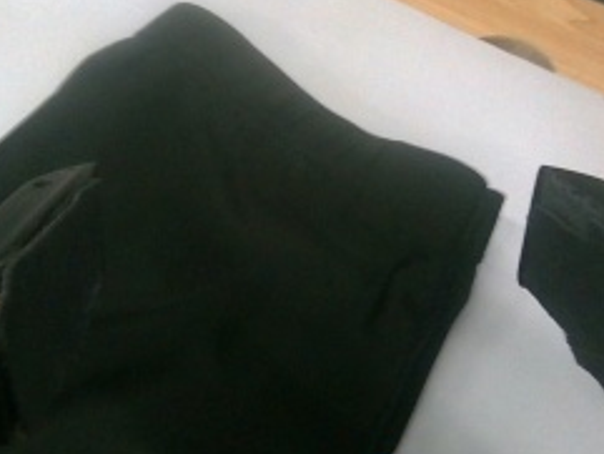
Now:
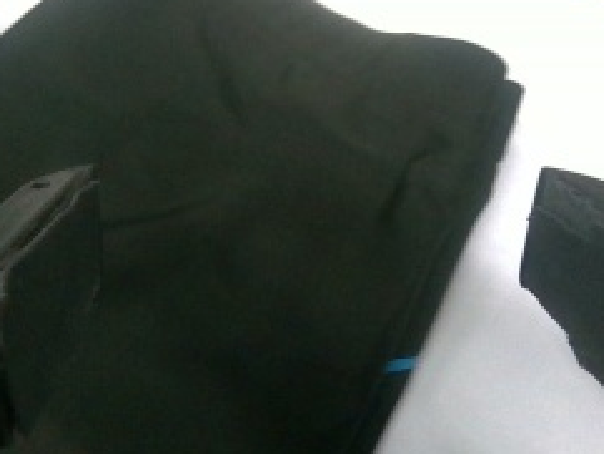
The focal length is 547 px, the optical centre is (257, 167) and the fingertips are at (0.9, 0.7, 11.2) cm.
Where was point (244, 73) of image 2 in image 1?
[245, 172]
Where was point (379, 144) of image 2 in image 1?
[367, 250]
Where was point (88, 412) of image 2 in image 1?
out of view
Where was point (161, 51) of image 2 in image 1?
[168, 146]
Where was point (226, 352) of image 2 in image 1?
[218, 443]
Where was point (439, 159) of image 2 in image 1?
[422, 268]
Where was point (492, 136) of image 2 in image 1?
[471, 246]
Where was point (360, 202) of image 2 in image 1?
[348, 306]
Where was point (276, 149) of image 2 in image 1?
[272, 248]
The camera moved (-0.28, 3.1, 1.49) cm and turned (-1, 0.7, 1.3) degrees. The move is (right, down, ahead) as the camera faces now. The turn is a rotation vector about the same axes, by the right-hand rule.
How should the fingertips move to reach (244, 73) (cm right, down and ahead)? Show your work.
Same point in image 1: (245, 172)
Lens distortion: small
Without the rotation = (245, 172) rotated by (1, -0.7, -1.3) degrees = (238, 163)
Shift in y = 163 - 73 = 90 px
Pixels from centre = 163 - 167 = -4 px
Depth = (focal length * move down - pixels from centre * move ahead) / shift = (547 * 3.1 - (-4) * 1.49) / 90 = (1695.7 - (-5.96)) / 90 = 1701.66 / 90 = 18.9 cm
Right of the camera = (x - centre x) * depth / focal length = (244 - 257) * 18.9 / 547 = -0.4 cm
Down from the camera = (y - centre y) * depth / focal length = (73 - 167) * 18.9 / 547 = -3.2 cm
Offset = (right, down, depth) - fingertips = (-0.4, -3.2, 18.9) - (0.9, 0.7, 11.2) = (-1.3, -3.9, 7.7) cm
Between the fingers? no
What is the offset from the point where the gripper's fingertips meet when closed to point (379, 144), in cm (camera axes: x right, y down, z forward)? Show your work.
Same point in image 1: (367, 250)
Lens distortion: small
Without the rotation = (367, 250) rotated by (1, -0.7, -1.3) degrees = (362, 238)
Shift in y = 238 - 144 = 94 px
Pixels from centre = 238 - 167 = 71 px
Depth = (focal length * move down - pixels from centre * move ahead) / shift = (547 * 3.1 - 71 * 1.49) / 94 = (1695.7 - 105.79) / 94 = 1589.91 / 94 = 16.9 cm
Right of the camera = (x - centre x) * depth / focal length = (379 - 257) * 16.9 / 547 = 3.8 cm
Down from the camera = (y - centre y) * depth / focal length = (144 - 167) * 16.9 / 547 = -0.7 cm
Offset = (right, down, depth) - fingertips = (3.8, -0.7, 16.9) - (0.9, 0.7, 11.2) = (2.9, -1.4, 5.7) cm
Between the fingers? no
